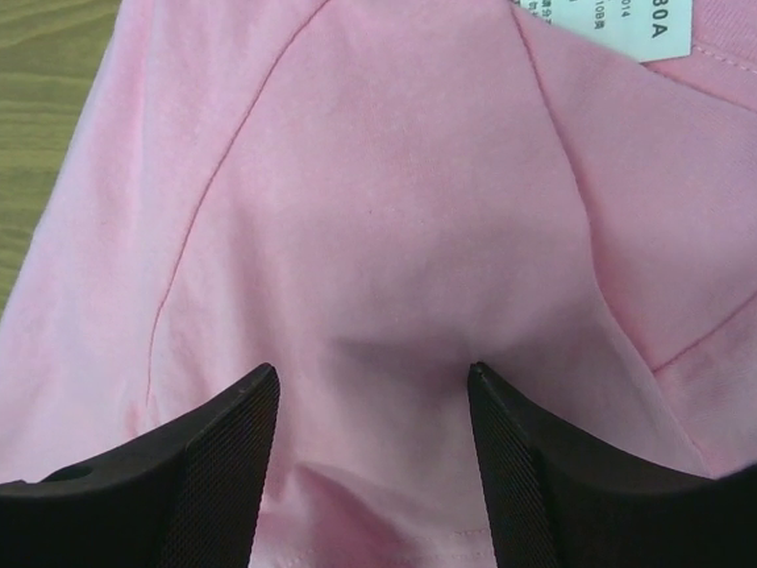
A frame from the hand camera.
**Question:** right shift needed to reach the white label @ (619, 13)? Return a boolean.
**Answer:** true

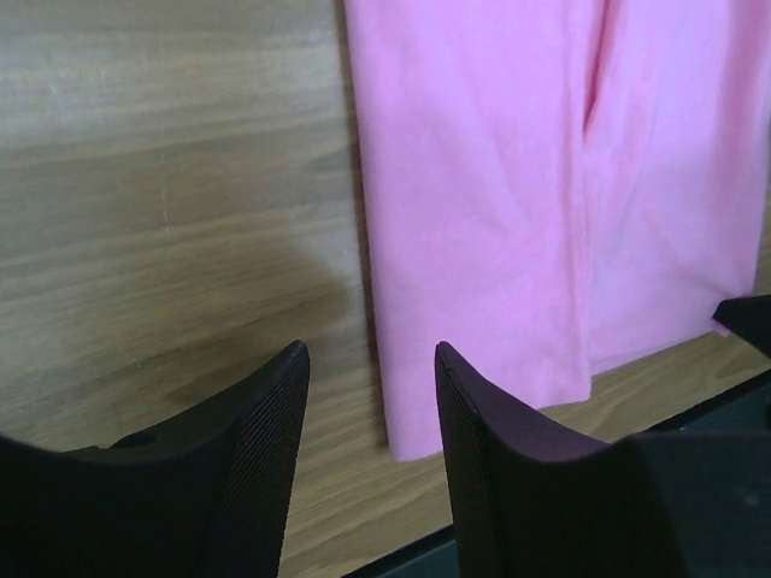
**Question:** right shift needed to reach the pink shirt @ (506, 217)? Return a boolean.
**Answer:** true

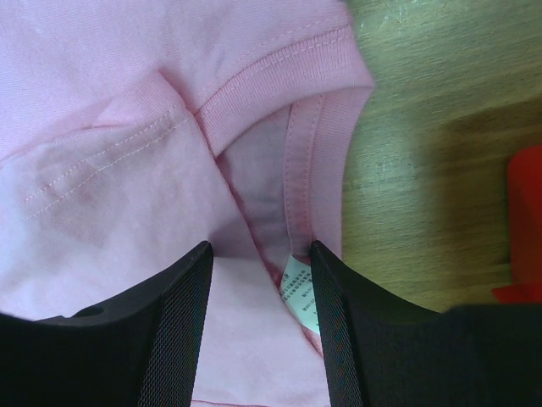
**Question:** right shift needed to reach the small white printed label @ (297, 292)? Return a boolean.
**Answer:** true

